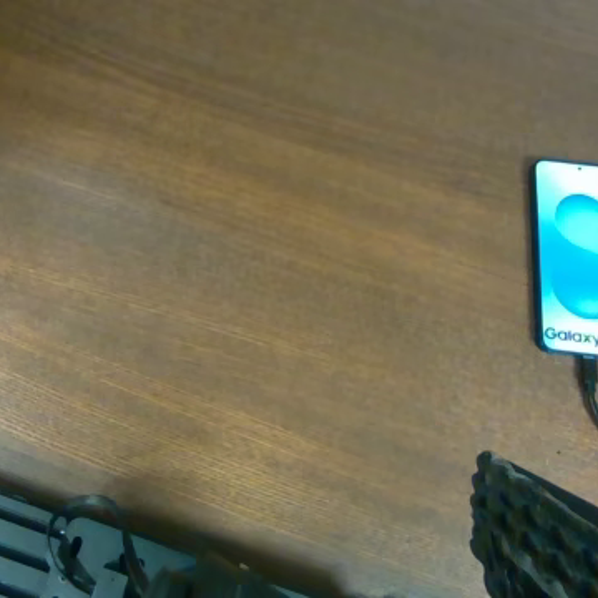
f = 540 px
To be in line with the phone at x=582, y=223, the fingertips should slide 282 mm to the right.
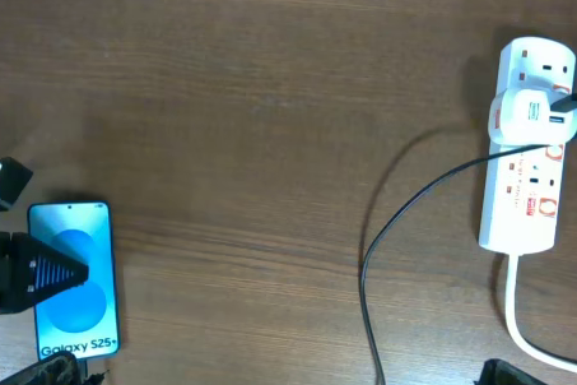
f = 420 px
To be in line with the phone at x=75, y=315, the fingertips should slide 213 mm to the left.
